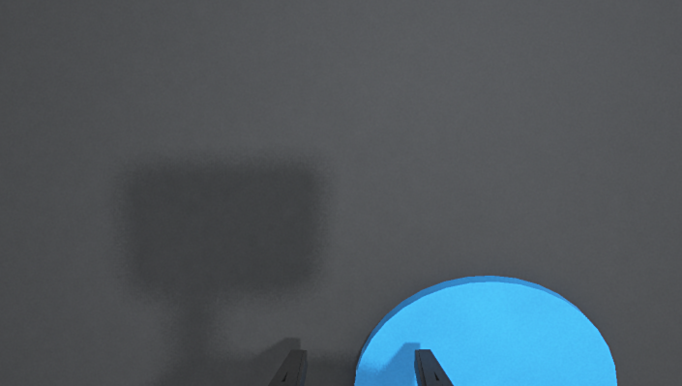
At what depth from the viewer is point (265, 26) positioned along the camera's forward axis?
0.11 metres

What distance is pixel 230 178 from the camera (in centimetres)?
11.9

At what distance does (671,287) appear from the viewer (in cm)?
11.5

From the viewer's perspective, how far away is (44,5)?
111mm

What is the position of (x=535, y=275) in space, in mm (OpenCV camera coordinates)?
(63, 27, 118)

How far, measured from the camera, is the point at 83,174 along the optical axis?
12.4cm

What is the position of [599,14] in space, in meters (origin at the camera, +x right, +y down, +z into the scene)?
(0.071, -0.049, 0.096)

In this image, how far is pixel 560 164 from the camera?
108 mm

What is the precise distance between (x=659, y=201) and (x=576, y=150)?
0.102 ft

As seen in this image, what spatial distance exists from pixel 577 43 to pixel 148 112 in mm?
126

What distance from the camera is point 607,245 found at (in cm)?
11.3

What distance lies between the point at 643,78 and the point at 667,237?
5.0 centimetres

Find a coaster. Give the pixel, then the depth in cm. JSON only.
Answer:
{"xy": [489, 350], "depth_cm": 12.3}

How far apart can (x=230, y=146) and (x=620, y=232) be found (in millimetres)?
124

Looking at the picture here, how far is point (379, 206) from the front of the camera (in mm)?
117
